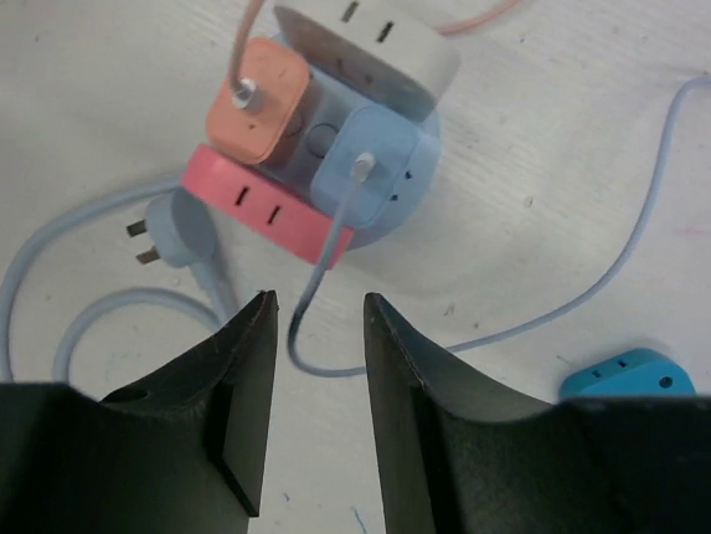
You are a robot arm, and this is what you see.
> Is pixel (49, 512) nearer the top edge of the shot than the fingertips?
No.
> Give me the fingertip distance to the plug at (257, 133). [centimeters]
6.7 cm.
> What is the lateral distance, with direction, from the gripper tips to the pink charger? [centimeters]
3.0 cm to the left.
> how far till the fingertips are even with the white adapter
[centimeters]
6.5 cm.
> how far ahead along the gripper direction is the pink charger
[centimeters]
3.8 cm.
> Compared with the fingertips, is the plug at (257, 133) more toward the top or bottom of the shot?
Top.
